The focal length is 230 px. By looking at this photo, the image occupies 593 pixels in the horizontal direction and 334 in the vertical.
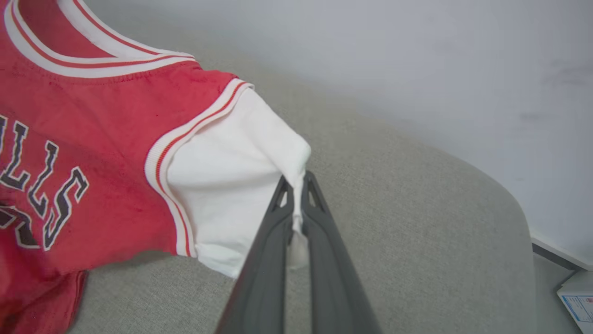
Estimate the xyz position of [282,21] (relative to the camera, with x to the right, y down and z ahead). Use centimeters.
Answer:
(-2.6, -29.8, 47.2)

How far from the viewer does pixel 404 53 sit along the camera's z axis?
41.8 centimetres

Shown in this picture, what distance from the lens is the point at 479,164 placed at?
519 millimetres

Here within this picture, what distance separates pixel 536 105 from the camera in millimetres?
380

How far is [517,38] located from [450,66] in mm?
96

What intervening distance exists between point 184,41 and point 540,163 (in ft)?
2.44

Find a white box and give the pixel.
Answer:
(577, 297)

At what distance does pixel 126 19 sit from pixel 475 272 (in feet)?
2.19

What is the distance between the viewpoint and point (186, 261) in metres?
0.21

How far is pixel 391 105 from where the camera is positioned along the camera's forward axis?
509 mm

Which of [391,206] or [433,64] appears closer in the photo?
[391,206]

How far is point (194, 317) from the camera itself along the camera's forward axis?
188 millimetres

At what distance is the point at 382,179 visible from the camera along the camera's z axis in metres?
0.29

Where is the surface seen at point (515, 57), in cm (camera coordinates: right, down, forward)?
(35.6, -17.0, 34.7)

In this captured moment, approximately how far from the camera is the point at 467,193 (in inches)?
12.22

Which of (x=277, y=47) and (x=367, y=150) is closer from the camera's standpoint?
(x=367, y=150)

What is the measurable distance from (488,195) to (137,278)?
442mm

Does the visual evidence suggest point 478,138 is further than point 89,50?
Yes
